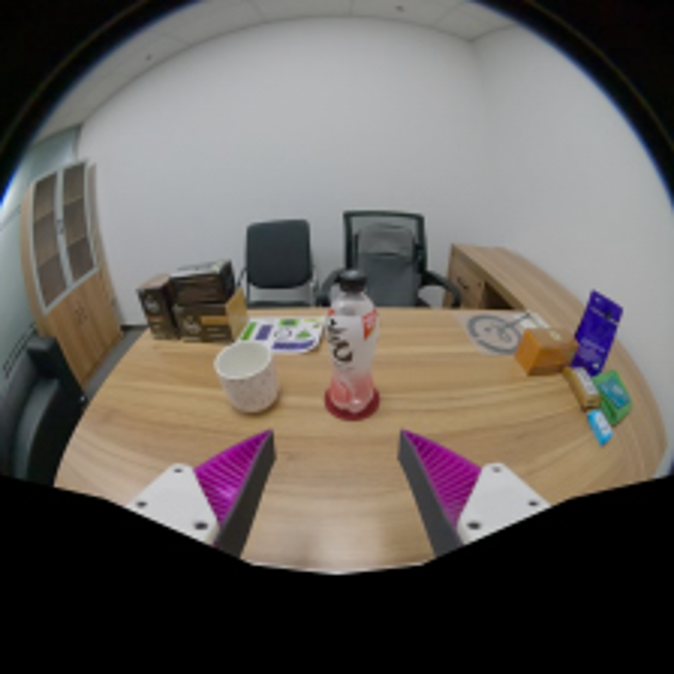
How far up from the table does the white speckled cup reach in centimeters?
roughly 9.0 cm

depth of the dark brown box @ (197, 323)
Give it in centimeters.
roughly 52.6 cm

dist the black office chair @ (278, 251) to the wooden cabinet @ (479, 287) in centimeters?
roughly 106.3 cm

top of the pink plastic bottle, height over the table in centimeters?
roughly 21.3 cm

